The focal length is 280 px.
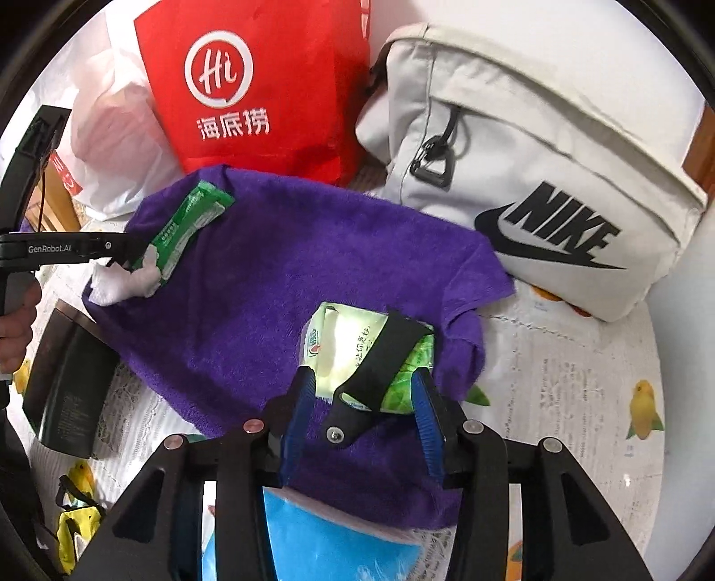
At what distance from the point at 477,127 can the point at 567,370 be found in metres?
0.197

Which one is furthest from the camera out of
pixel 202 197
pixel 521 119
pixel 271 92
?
pixel 202 197

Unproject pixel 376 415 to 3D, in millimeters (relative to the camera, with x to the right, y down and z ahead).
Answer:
(7, 64, 148)

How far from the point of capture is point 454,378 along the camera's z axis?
0.145 meters

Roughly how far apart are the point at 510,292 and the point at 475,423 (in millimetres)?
138

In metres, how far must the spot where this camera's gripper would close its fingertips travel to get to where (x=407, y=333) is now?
0.046

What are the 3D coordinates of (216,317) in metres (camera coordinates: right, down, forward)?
(-0.114, 0.010, 0.192)

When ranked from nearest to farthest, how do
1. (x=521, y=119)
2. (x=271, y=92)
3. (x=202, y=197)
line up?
(x=521, y=119) < (x=271, y=92) < (x=202, y=197)

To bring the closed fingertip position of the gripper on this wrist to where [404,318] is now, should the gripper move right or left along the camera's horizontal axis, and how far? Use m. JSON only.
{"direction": "right", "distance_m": 0.024}

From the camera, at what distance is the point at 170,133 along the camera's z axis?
223 millimetres

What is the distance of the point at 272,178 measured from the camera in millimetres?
238

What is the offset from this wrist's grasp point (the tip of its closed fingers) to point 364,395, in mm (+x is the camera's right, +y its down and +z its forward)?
(-1, 14, 19)

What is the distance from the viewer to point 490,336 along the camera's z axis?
0.627 ft

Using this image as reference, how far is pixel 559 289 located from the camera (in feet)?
0.648

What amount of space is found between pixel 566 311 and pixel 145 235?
1.396 feet

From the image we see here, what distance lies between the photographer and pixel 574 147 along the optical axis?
124mm

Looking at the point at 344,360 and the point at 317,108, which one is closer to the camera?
the point at 344,360

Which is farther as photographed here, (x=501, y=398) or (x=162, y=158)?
(x=162, y=158)

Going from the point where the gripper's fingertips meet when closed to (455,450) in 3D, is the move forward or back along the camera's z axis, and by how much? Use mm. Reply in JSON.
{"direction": "back", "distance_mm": 59}

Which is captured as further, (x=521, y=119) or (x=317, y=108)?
(x=317, y=108)

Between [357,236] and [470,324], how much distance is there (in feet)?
0.404

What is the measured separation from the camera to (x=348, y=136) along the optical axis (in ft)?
0.752

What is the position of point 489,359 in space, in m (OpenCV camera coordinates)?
(0.091, 0.040, 0.181)

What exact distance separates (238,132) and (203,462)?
0.278 metres

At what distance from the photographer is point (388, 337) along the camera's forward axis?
0.161 metres

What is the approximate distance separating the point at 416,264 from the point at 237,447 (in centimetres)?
18.1

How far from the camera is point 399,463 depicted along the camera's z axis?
0.451 ft
